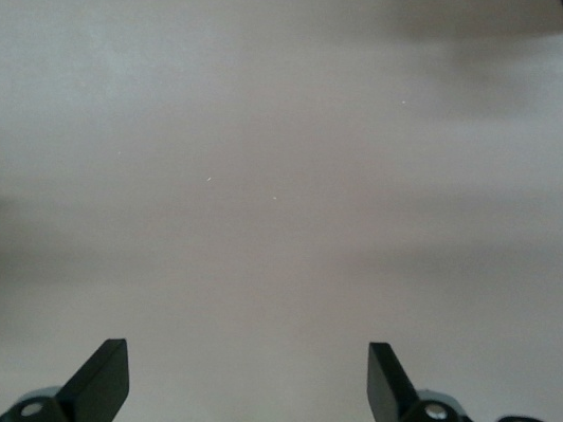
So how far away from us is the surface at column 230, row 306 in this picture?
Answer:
About 0.623 m
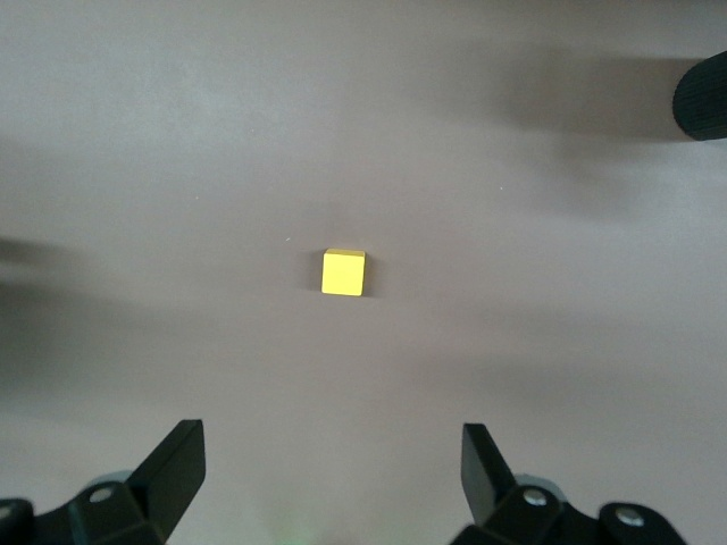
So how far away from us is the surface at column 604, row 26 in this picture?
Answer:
About 0.519 m
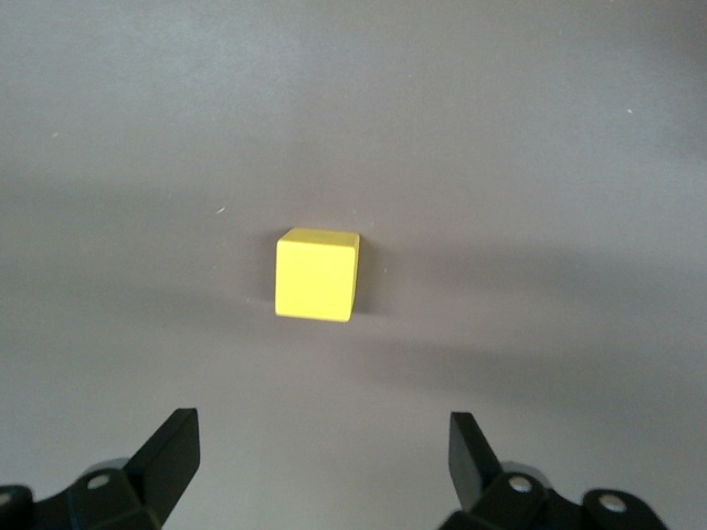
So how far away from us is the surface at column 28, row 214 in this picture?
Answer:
About 0.324 m
